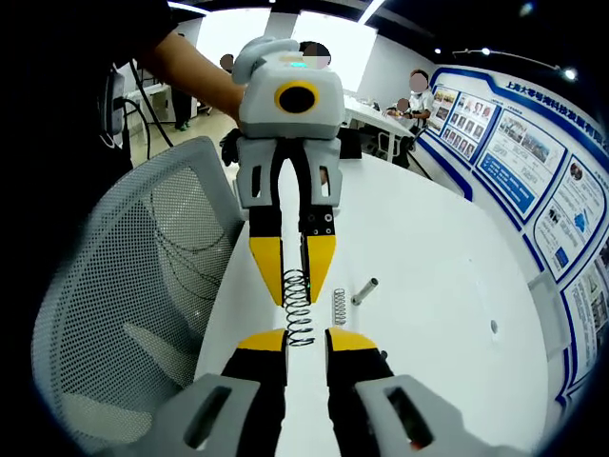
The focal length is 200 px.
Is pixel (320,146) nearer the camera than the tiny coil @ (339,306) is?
Yes
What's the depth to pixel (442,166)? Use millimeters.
Depth: 2709 mm.
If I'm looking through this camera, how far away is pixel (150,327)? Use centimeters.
Somewhere near 16 cm.
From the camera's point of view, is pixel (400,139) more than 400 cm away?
No
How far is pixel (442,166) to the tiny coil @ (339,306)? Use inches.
The distance is about 140 in.
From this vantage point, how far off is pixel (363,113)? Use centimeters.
Estimated at 176 cm.
